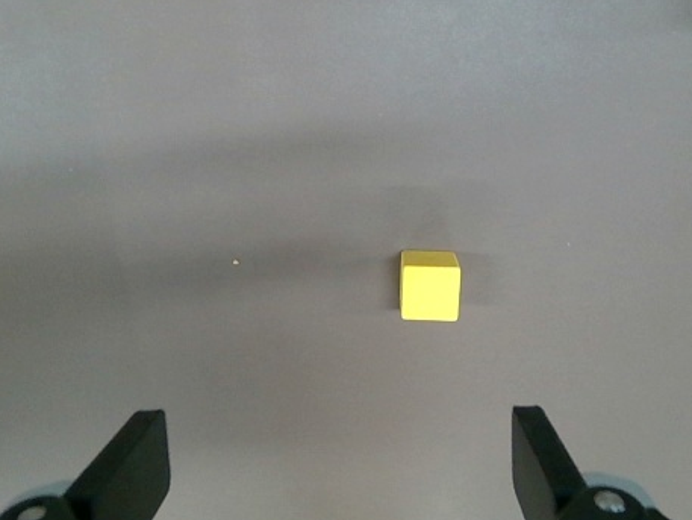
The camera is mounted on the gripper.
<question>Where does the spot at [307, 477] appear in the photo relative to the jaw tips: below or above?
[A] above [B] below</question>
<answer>[B] below</answer>
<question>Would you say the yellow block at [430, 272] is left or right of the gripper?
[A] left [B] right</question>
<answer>[B] right</answer>
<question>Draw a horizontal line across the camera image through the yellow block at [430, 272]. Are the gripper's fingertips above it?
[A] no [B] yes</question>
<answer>[A] no</answer>
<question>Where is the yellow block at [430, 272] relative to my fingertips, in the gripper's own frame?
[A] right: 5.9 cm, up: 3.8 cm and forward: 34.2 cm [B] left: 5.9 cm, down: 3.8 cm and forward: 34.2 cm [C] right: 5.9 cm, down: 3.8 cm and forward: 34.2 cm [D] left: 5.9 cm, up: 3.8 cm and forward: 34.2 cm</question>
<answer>[C] right: 5.9 cm, down: 3.8 cm and forward: 34.2 cm</answer>
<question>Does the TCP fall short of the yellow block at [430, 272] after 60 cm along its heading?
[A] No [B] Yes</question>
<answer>[A] No</answer>
